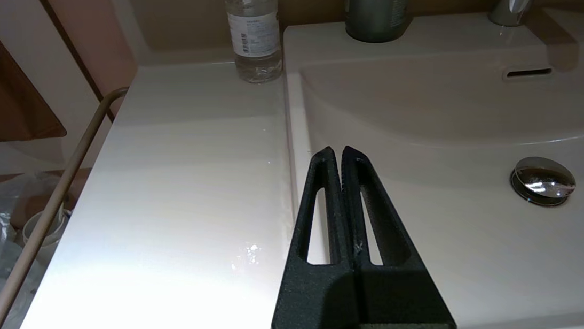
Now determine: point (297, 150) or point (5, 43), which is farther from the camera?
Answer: Point (5, 43)
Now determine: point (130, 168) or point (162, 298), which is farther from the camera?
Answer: Point (130, 168)
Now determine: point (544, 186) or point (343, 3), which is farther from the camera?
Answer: Point (343, 3)
